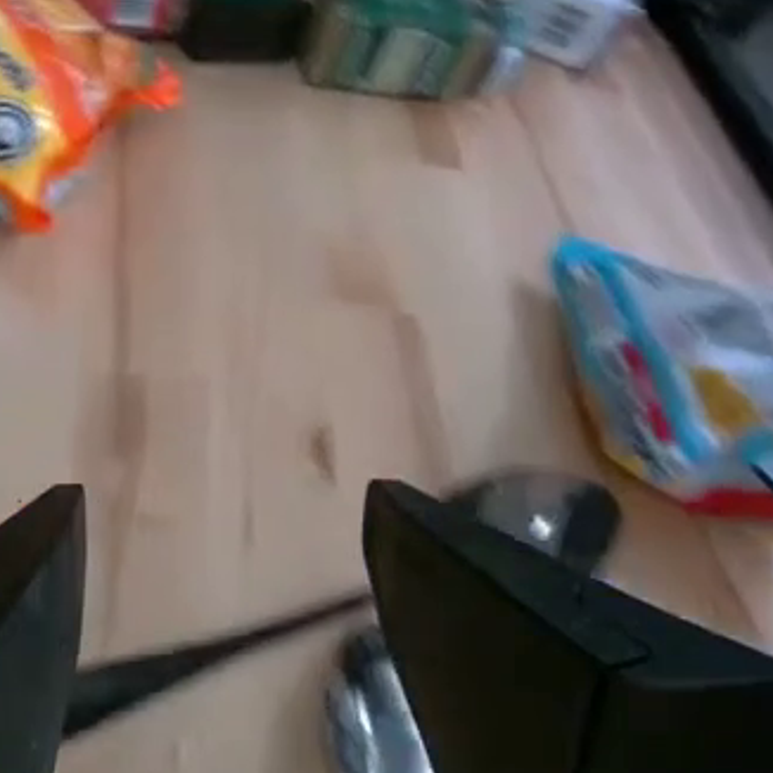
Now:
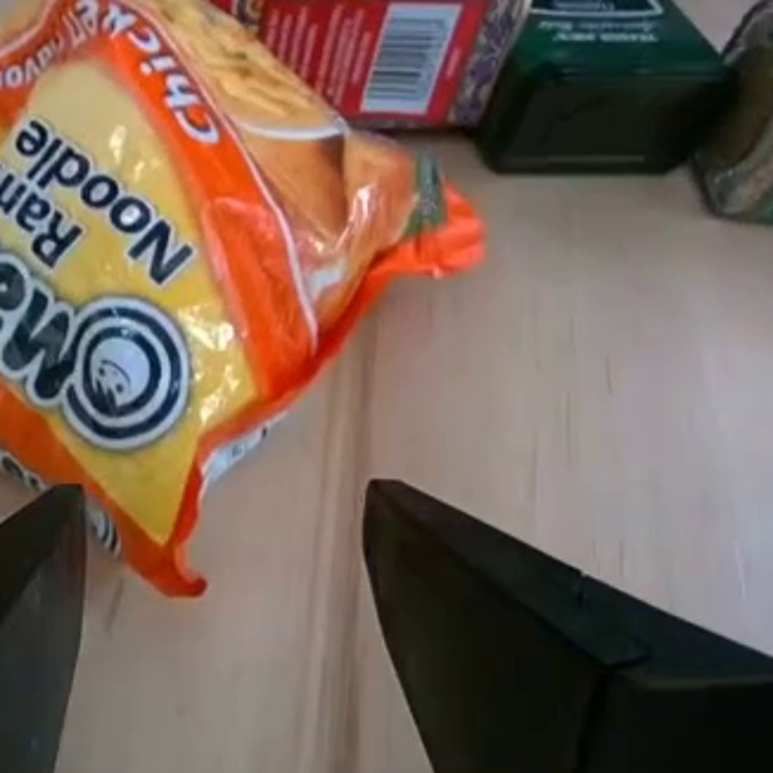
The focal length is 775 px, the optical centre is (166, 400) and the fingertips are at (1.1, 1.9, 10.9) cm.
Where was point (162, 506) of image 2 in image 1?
[31, 190]
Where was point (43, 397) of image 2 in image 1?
out of view
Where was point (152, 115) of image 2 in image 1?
[7, 14]
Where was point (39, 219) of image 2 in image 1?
out of view
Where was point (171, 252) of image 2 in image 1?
[24, 78]
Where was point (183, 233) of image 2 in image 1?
[30, 69]
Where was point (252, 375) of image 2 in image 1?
[66, 134]
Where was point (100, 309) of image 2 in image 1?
out of view
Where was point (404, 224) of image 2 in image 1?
[134, 76]
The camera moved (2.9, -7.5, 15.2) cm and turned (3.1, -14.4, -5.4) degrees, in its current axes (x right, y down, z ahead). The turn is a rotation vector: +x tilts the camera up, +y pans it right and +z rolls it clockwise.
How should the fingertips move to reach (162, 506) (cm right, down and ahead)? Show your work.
Same point in image 1: (31, 190)
Lens distortion: small
Corrected for the turn = (31, 190) rotated by (-3.1, 14.4, 5.4) degrees = (245, 234)
Disparity in y = 234 - 506 = -272 px
Pixels from centre = 234 - 400 = -166 px
Depth = (focal length × move down - pixels from centre × move ahead) / disparity = (775 × (-7.5) - (-166) × 15.2) / (-272) = (-5812.5 - (-2523.2)) / (-272) = -3289.3 / (-272) = 12.1 cm
Right of the camera = (x - centre x) × depth / focal length = (162 - 166) × 12.1 / 775 = -0.1 cm
Down from the camera = (y - centre y) × depth / focal length = (506 - 400) × 12.1 / 775 = 1.7 cm
Offset = (right, down, depth) - fingertips = (-0.1, 1.7, 12.1) - (1.1, 1.9, 10.9) = (-1.2, -0.2, 1.2) cm
Between the fingers? maybe
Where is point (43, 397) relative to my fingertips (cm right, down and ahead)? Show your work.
Same point in image 1: out of view, so can't triangulate
Depth by eye ≈ 12.7 cm
Right of the camera = (x - centre x) × depth / focal length = (43 - 166) × 12.7 / 775 = -2.0 cm
Down from the camera = (y - centre y) × depth / focal length = (397 - 400) × 12.7 / 775 = 0.0 cm
Offset = (right, down, depth) - fingertips = (-2.0, 0.0, 12.7) - (1.1, 1.9, 10.9) = (-3.1, -1.9, 1.8) cm
Between the fingers? no
